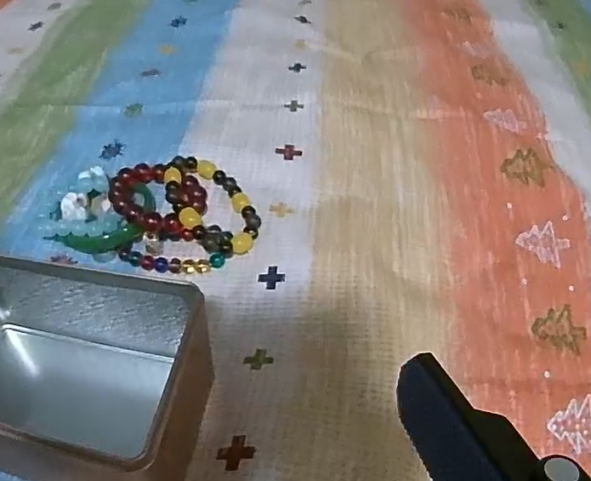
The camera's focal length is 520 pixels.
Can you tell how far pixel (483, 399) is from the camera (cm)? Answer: 26.6 centimeters
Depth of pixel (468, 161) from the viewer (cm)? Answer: 39.1 centimeters
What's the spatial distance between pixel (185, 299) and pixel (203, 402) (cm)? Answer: 5.5 centimeters
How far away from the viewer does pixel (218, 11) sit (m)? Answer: 0.565 meters
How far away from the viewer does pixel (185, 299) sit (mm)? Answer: 236 millimeters
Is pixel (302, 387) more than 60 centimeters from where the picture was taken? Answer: no
